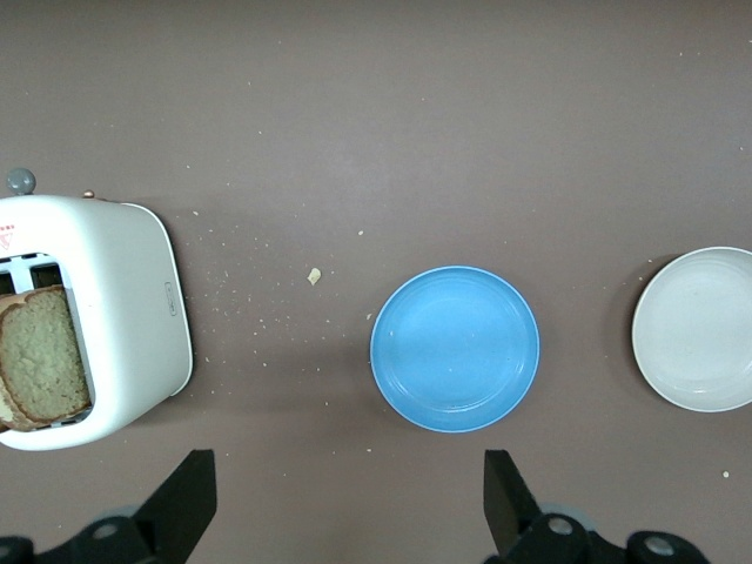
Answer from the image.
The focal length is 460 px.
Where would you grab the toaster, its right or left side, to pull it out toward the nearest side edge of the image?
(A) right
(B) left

B

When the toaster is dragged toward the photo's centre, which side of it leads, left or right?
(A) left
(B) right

B

